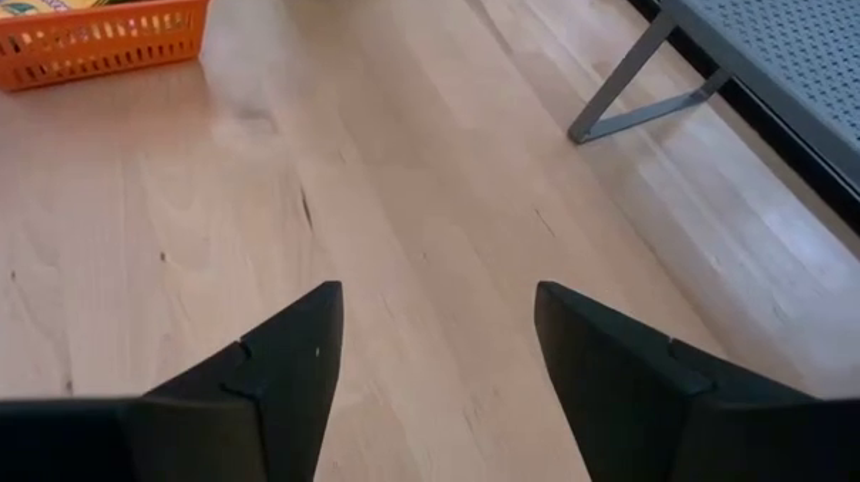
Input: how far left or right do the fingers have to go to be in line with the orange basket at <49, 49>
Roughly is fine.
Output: Should be 9 inches left.
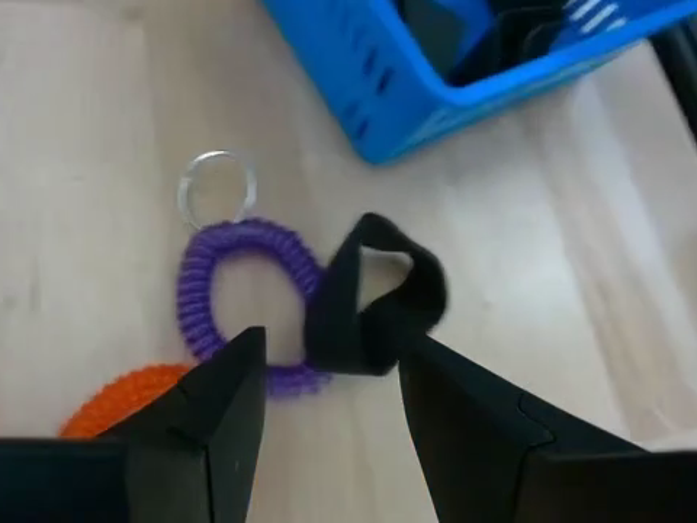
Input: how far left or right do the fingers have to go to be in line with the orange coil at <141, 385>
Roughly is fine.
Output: Should be 2 inches left.
